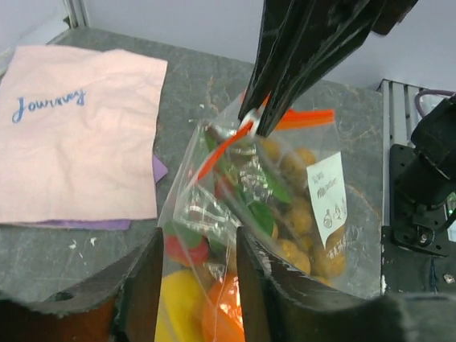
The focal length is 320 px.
What's the approach distance from the fingertips to the soft matt pink cloth located at (63, 148) in millimeters? Format: JSON
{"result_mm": 266}
Is the soft matt pink cloth located at (63, 148) leftward or rightward of the gripper? Format: JSON
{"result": "left"}
